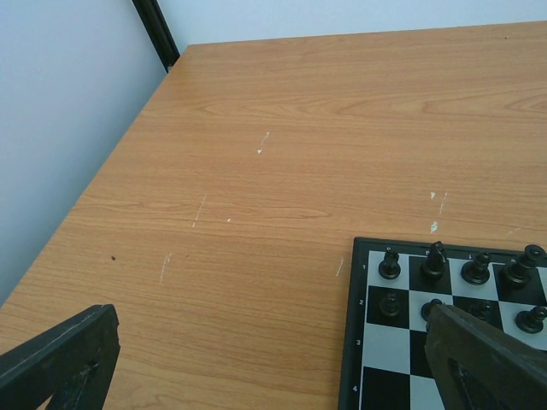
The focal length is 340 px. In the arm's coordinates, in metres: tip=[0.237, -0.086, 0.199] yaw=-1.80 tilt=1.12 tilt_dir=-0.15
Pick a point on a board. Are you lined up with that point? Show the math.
Board: at (386, 373)
Spot straight below the gripper: below the picture
Gap right in the picture ≈ 0.054 m
Gap up in the picture ≈ 0.022 m
Picture right, in the arm's axes = (cos(yaw), sin(yaw)) = (cos(-1.80), sin(-1.80)) = (-0.227, -0.974)
Picture up, in the arm's axes = (-sin(yaw), cos(yaw)) = (0.974, -0.227)
Move = gap right × picture right + gap up × picture up = 0.054 × (-0.227, -0.974) + 0.022 × (0.974, -0.227) = (0.009, -0.058) m
New position = tip + move = (0.237, -0.086) + (0.009, -0.058) = (0.246, -0.144) m
Distance to move = √(0.009² + (-0.058)²) = 0.059 m
Lined up (within 0.02 m)? 0.059 ≥ 0.02, so no
